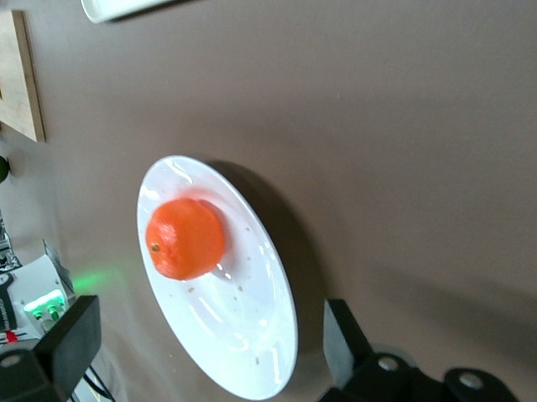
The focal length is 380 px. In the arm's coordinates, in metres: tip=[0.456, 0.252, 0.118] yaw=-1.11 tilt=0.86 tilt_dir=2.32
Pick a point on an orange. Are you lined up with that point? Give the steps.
Orange: pixel (184, 232)
Going straight down, the gripper lands at: (365, 217)
Gap right in the image ~ -0.134 m
Gap up in the image ~ -0.045 m
Image right, in the arm's axes = (cos(yaw), sin(yaw)) = (cos(-1.11), sin(-1.11)) = (0.445, -0.896)
Image up, in the arm's axes = (-sin(yaw), cos(yaw)) = (0.896, 0.445)
Move = gap right * image right + gap up * image up = -0.134 * (0.445, -0.896) + (-0.045) * (0.896, 0.445) = (-0.100, 0.100) m
Target = tip + move = (0.456, 0.252) + (-0.100, 0.100) = (0.356, 0.352) m
Distance to move = sqrt((-0.100)**2 + 0.100**2) = 0.141 m
Lined up (within 0.02 m)? 0.141 >= 0.02, so no
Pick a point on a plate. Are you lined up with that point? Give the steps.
Plate: pixel (230, 316)
Going straight down, the gripper lands at: (365, 217)
Gap right in the image ~ -0.125 m
Gap up in the image ~ -0.150 m
Image right, in the arm's axes = (cos(yaw), sin(yaw)) = (cos(-1.11), sin(-1.11)) = (0.445, -0.896)
Image up, in the arm's axes = (-sin(yaw), cos(yaw)) = (0.896, 0.445)
Move = gap right * image right + gap up * image up = -0.125 * (0.445, -0.896) + (-0.150) * (0.896, 0.445) = (-0.190, 0.045) m
Target = tip + move = (0.456, 0.252) + (-0.190, 0.045) = (0.266, 0.297) m
Distance to move = sqrt((-0.190)**2 + 0.045**2) = 0.195 m
Lined up (within 0.02 m)? 0.195 >= 0.02, so no
